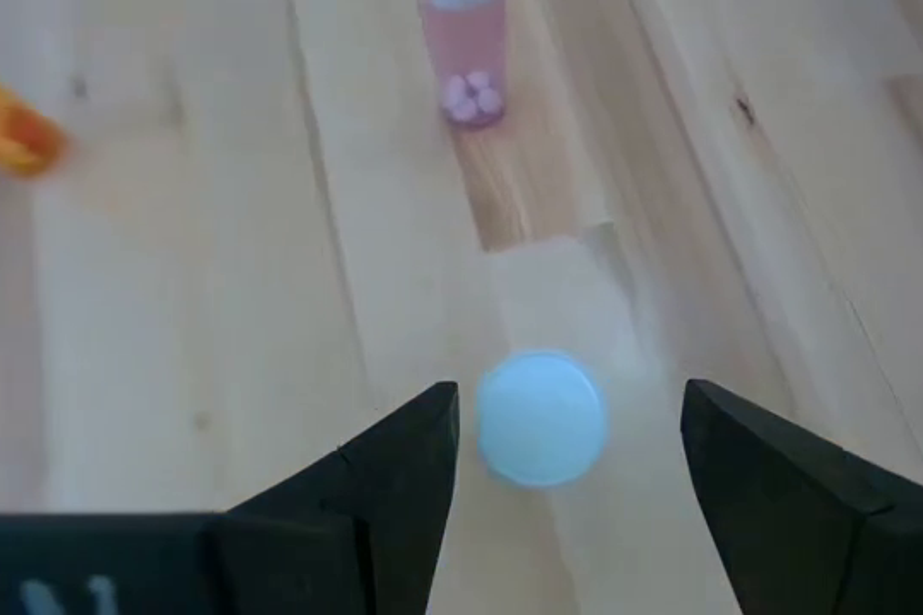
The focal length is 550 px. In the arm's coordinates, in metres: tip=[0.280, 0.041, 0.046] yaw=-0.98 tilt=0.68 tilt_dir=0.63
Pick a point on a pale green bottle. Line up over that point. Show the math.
Pale green bottle: at (542, 415)
Going straight down, the gripper lands at: (575, 402)
Error right in the picture ~ -0.007 m
Error up in the picture ~ -0.004 m
Picture right, in the arm's axes = (cos(yaw), sin(yaw)) = (cos(-0.98), sin(-0.98)) = (0.557, -0.830)
Picture up, in the arm's axes = (-sin(yaw), cos(yaw)) = (0.830, 0.557)
Move = error right * picture right + error up * picture up = -0.007 * (0.557, -0.830) + (-0.004) * (0.830, 0.557) = (-0.007, 0.004) m
New position = tip + move = (0.280, 0.041) + (-0.007, 0.004) = (0.273, 0.045) m
Distance to move = sqrt((-0.007)**2 + 0.004**2) = 0.008 m
Lined up already (within 0.02 m)? 0.008 < 0.02, so yes
